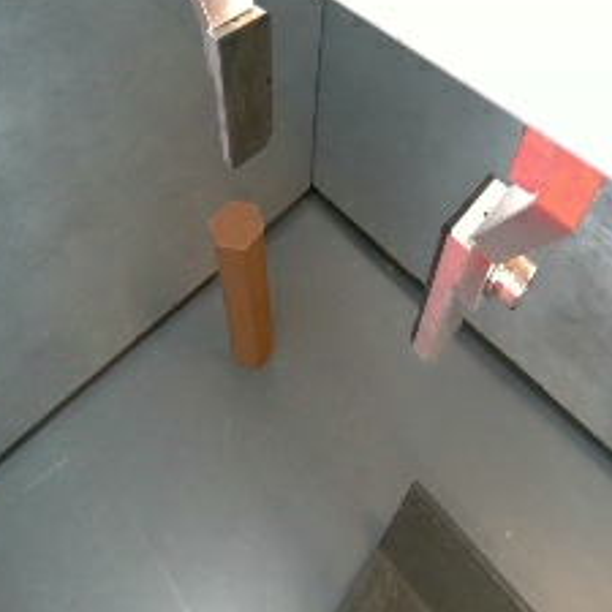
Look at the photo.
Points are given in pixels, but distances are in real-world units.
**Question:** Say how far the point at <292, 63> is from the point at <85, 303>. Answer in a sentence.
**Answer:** distance from the point at <292, 63> to the point at <85, 303> is roughly 23.1 cm

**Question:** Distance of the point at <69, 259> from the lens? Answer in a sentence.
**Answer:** Looking through the camera, the point at <69, 259> is about 30.0 cm away.

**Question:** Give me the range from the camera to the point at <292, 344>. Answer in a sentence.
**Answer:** In this image, the depth of the point at <292, 344> is roughly 33.5 cm.

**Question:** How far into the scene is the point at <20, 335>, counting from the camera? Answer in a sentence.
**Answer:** From the viewpoint of this photo, the point at <20, 335> is 28.5 cm away.

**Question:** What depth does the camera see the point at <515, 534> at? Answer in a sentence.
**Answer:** In camera coordinates, the point at <515, 534> has a depth of 27.0 cm.

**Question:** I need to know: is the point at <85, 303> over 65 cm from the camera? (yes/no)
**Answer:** No.

